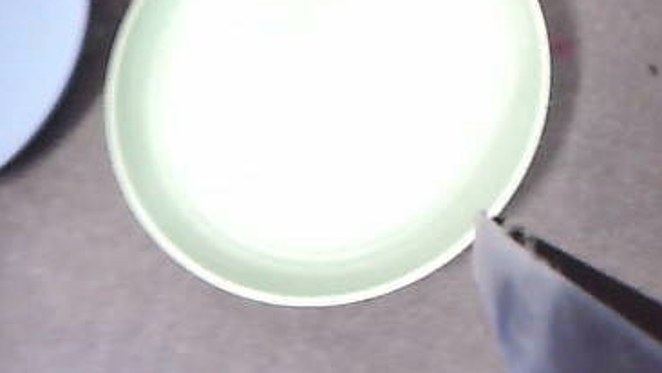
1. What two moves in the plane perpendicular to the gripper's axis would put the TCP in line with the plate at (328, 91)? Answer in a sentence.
It's 5.4 centimetres right and 7.4 centimetres down in the gripper's frame.
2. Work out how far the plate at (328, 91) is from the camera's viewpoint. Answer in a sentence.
Measured from the camera, the plate at (328, 91) is 38.5 centimetres away.
